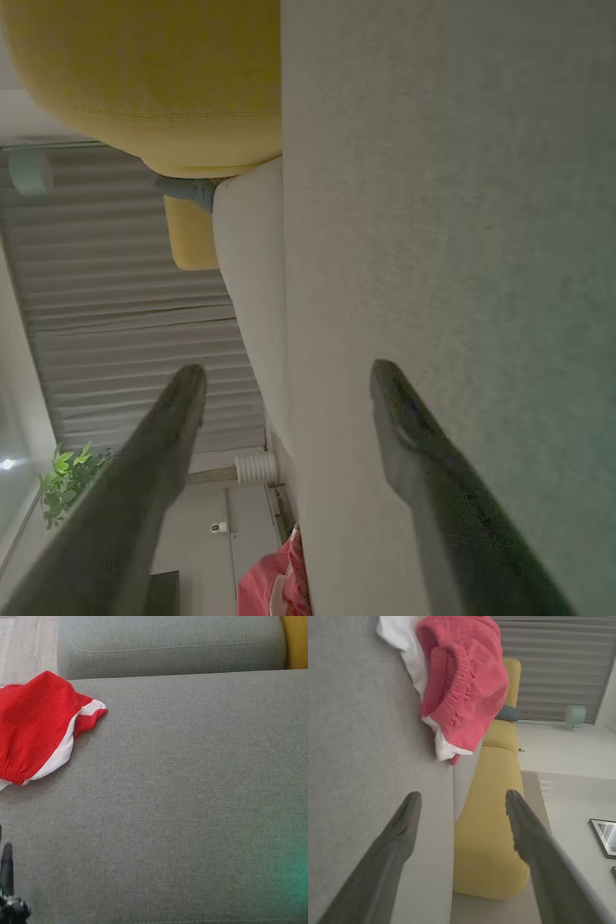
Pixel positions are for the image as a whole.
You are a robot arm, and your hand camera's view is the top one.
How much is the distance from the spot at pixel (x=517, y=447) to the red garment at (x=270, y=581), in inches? around 19.0in
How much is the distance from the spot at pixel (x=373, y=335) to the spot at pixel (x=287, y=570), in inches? around 17.0in
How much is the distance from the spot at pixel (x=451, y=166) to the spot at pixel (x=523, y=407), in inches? around 3.1in
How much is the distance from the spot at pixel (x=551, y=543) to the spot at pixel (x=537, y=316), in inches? around 2.5in
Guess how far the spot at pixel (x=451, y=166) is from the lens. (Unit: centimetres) around 14.1cm
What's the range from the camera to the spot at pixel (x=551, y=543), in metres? around 0.116m
